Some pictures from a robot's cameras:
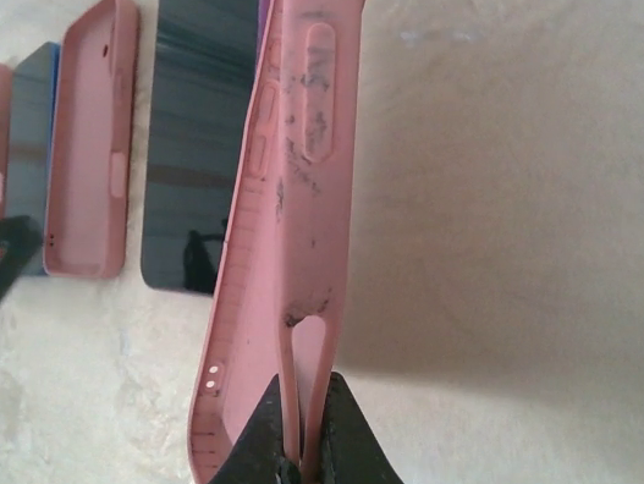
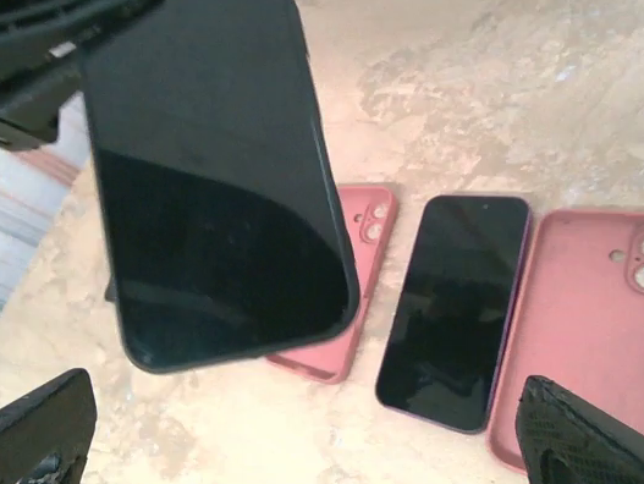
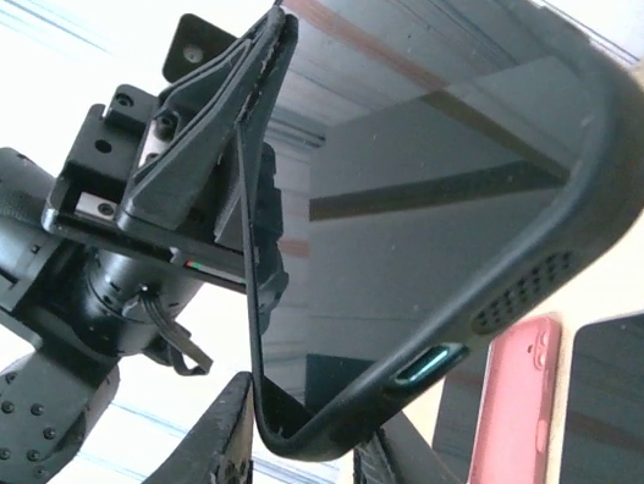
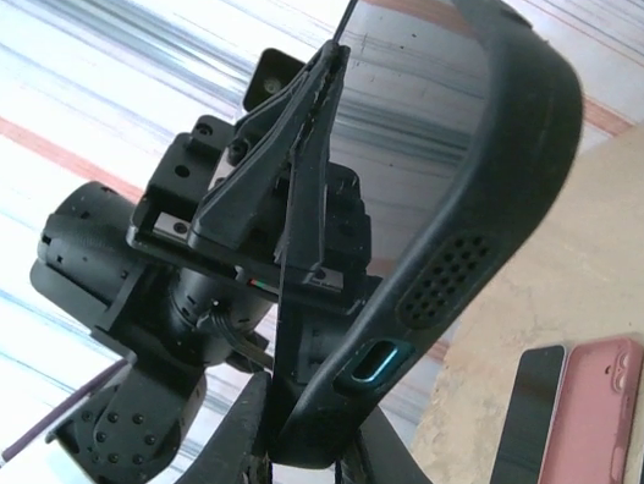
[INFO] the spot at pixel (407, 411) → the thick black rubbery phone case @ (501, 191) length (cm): 77.4
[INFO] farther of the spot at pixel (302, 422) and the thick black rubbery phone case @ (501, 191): spot at pixel (302, 422)
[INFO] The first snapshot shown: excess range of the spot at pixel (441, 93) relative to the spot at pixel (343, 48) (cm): 7.3
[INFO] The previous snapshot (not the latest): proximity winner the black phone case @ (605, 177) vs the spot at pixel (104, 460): black phone case @ (605, 177)
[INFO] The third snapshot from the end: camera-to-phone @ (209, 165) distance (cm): 14.3
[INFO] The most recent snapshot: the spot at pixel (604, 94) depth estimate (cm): 52.7
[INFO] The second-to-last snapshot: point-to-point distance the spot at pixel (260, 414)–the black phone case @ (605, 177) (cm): 6.8
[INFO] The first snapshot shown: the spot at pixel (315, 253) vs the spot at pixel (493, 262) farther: spot at pixel (493, 262)
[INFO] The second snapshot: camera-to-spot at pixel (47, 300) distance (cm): 58.5
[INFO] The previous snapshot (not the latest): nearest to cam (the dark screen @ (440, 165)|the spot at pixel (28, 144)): dark screen @ (440, 165)
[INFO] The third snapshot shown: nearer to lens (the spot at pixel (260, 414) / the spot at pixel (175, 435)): spot at pixel (260, 414)
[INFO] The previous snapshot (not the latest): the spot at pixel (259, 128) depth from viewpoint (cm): 14.7
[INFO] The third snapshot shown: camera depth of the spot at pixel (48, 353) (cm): 23.9
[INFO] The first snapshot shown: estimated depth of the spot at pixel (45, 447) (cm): 27.0
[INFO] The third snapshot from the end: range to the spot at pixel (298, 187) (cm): 13.8
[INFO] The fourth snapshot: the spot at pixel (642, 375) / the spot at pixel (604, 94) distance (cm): 30.9
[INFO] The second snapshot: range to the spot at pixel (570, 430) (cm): 7.9
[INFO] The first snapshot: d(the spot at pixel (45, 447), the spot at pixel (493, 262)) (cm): 27.3
